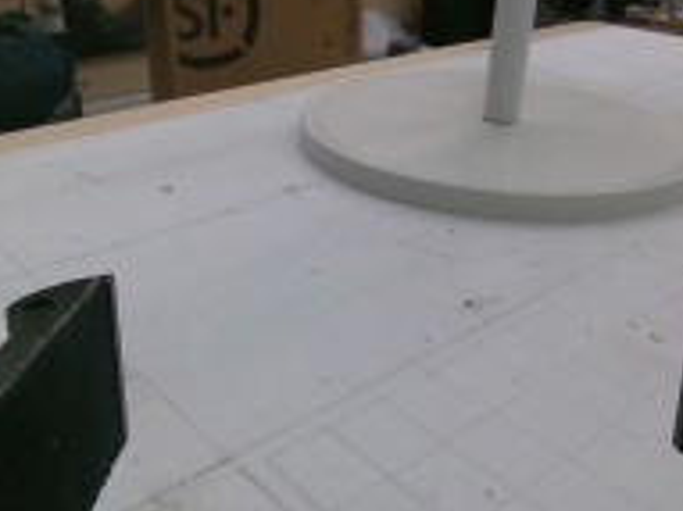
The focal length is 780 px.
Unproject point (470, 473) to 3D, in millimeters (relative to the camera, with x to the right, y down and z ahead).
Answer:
(32, 54, 191)

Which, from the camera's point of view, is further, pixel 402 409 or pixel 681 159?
pixel 681 159

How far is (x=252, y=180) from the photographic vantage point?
0.361 metres

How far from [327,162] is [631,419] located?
202 mm

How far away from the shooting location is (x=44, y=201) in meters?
0.337

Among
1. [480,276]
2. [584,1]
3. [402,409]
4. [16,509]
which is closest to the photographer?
[16,509]

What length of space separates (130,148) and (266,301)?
0.172m

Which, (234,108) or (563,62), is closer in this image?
(234,108)

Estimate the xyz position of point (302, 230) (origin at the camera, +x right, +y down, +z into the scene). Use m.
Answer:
(-0.016, -0.010, 0.315)

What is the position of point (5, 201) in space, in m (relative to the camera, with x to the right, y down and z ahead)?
(-0.147, -0.023, 0.336)

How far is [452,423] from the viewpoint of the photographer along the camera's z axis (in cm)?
20.8

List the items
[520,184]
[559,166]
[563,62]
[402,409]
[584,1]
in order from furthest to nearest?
[584,1], [563,62], [559,166], [520,184], [402,409]

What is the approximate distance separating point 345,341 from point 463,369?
38mm

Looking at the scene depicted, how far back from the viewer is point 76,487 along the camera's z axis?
9.0 cm

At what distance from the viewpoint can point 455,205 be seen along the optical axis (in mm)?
331

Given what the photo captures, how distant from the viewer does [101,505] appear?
0.582 ft

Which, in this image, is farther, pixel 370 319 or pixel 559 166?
pixel 559 166

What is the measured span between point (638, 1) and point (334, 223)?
10.334ft

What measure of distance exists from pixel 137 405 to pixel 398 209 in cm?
16.0

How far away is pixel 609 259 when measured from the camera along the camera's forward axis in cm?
29.8

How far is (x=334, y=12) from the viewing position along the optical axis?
1718 millimetres

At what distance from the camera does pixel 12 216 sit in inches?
12.64

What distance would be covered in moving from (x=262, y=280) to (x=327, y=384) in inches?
2.59
